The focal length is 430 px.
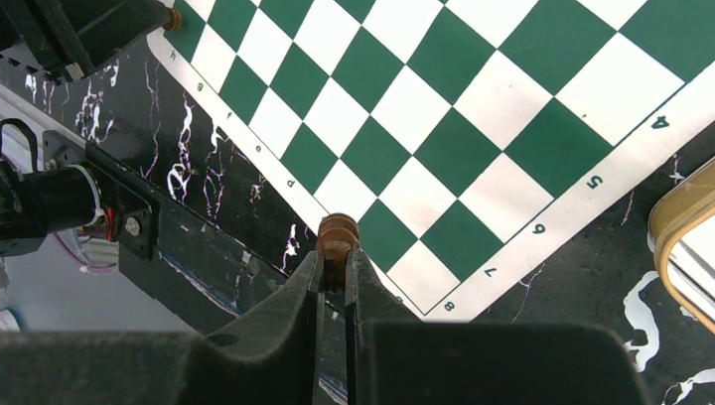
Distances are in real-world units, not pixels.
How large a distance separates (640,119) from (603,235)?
58mm

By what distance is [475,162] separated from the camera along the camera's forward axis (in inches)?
9.36

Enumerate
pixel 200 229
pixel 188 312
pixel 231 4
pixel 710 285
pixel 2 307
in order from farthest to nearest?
pixel 2 307 → pixel 188 312 → pixel 200 229 → pixel 231 4 → pixel 710 285

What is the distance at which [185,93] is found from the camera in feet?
1.148

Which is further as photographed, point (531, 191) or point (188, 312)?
point (188, 312)

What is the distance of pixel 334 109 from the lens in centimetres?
27.8

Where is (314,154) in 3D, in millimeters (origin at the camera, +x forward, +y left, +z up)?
(294, 29, 33)

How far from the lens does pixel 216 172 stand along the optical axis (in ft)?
1.152

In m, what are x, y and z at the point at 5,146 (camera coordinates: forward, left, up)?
(0.538, 0.443, 0.071)

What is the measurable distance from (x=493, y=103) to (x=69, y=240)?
0.524 meters

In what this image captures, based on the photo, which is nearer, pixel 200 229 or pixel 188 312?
pixel 200 229

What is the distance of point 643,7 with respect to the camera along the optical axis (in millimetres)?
184

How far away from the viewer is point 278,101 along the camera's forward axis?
0.300 metres

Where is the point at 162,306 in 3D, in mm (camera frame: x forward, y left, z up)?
(445, 203, -108)

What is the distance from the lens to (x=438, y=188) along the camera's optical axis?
0.828 ft

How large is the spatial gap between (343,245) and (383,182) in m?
0.124

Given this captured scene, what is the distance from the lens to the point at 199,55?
33.0 centimetres

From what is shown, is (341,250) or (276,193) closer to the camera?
(341,250)

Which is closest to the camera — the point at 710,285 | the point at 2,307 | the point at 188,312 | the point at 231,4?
the point at 710,285

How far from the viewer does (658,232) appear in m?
0.176

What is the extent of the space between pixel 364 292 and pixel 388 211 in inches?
6.85

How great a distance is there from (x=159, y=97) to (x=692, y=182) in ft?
1.220

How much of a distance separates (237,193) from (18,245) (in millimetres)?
210
